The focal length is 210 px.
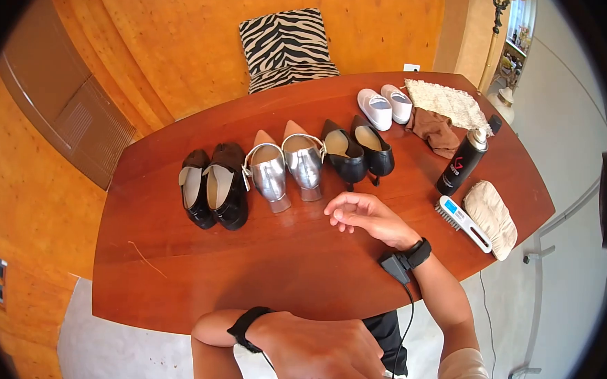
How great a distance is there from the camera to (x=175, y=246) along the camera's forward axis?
0.446 metres

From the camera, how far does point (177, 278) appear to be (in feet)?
1.297

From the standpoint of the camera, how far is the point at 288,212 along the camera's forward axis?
1.678 feet

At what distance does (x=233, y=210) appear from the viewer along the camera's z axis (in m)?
0.426

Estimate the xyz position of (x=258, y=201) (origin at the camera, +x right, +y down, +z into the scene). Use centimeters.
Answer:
(-10.3, 2.8, 48.1)

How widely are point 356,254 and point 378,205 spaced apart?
0.119 meters

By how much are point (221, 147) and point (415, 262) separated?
1.729ft

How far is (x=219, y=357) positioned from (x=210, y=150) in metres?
0.545

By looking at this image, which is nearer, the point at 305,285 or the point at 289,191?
the point at 305,285

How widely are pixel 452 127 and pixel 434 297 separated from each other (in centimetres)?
50.6

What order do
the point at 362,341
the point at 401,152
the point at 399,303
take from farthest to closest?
the point at 401,152, the point at 399,303, the point at 362,341

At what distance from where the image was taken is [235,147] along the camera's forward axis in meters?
0.535

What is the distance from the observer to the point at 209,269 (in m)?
0.405

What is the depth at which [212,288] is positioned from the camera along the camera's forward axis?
1.258 feet

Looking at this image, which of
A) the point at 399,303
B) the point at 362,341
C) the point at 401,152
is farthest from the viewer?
the point at 401,152

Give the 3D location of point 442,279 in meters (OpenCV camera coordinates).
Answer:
(0.242, 0.151, 0.284)

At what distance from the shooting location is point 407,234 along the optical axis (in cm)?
31.1

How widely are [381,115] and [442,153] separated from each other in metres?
0.195

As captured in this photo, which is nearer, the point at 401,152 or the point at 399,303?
the point at 399,303

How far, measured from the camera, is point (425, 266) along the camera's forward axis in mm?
299

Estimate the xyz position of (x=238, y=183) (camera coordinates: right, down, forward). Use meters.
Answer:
(-0.142, -0.013, 0.449)

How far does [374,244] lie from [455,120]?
1.662ft
